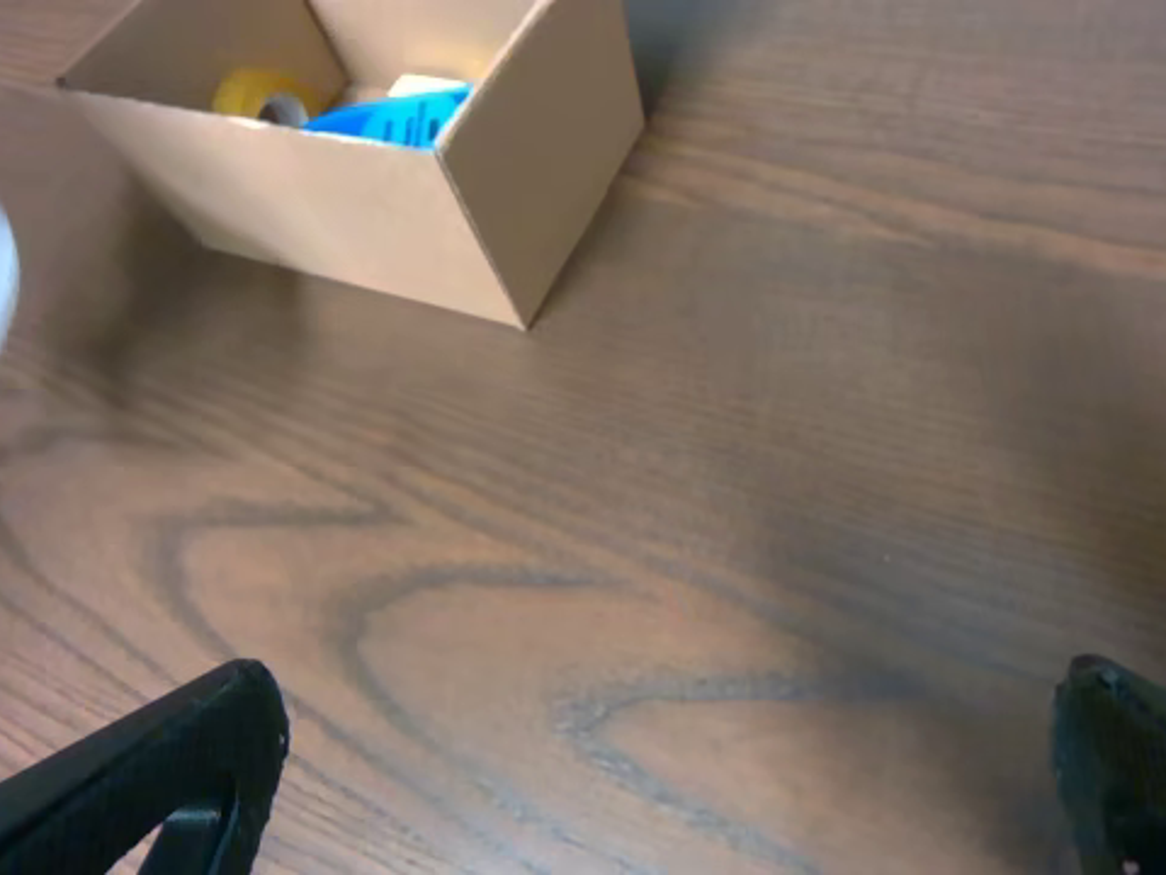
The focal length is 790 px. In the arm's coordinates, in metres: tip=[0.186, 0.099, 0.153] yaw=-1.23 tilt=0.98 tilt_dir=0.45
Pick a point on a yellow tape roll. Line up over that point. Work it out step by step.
Yellow tape roll: at (265, 96)
Going straight down, the gripper lands at: (751, 831)
Offset right in the picture ~ -0.217 m
Offset up in the picture ~ 0.318 m
Picture right, in the arm's axes = (cos(yaw), sin(yaw)) = (cos(-1.23), sin(-1.23)) = (0.334, -0.942)
Picture up, in the arm's axes = (-sin(yaw), cos(yaw)) = (0.942, 0.334)
Move = offset right * picture right + offset up * picture up = -0.217 * (0.334, -0.942) + 0.318 * (0.942, 0.334) = (0.227, 0.311) m
Goal = tip + move = (0.186, 0.099) + (0.227, 0.311) = (0.413, 0.410) m
Distance to move = sqrt(0.227**2 + 0.311**2) = 0.385 m
Lined up to begin with (within 0.02 m)? 0.385 >= 0.02, so no
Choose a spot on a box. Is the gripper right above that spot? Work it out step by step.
Box: at (443, 227)
Going straight down, the gripper lands at: (751, 831)
Offset right in the picture ~ -0.100 m
Offset up in the picture ~ 0.197 m
Picture right, in the arm's axes = (cos(yaw), sin(yaw)) = (cos(-1.23), sin(-1.23)) = (0.334, -0.942)
Picture up, in the arm's axes = (-sin(yaw), cos(yaw)) = (0.942, 0.334)
Move = offset right * picture right + offset up * picture up = -0.100 * (0.334, -0.942) + 0.197 * (0.942, 0.334) = (0.152, 0.160) m
Goal = tip + move = (0.186, 0.099) + (0.152, 0.160) = (0.338, 0.259) m
Distance to move = sqrt(0.152**2 + 0.160**2) = 0.221 m
Lined up (within 0.02 m)? 0.221 >= 0.02, so no
